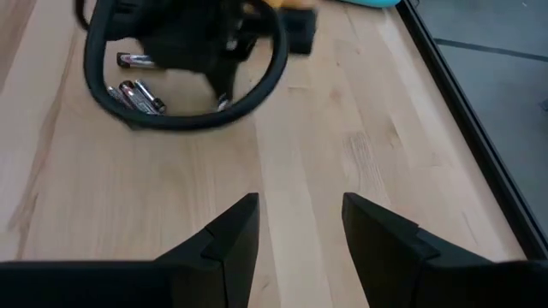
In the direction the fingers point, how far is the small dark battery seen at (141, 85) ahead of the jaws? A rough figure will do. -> 19cm.
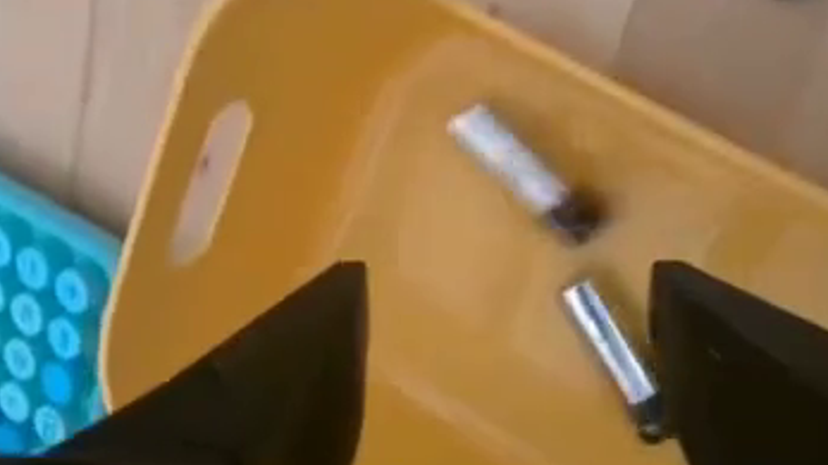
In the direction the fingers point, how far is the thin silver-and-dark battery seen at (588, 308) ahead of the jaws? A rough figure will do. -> 10cm.
